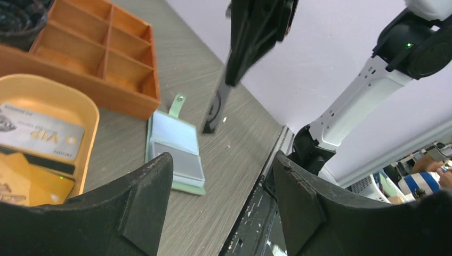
Looking at the picture, is the yellow oval dish seen at [33, 93] to the right or to the left of the fingertips?
left
What direction should the gripper shift laterally to get farther from the thin pale card?
right
I need the image direction: is the thin pale card up or down from the yellow oval dish seen at [33, 93] in this shot?
down
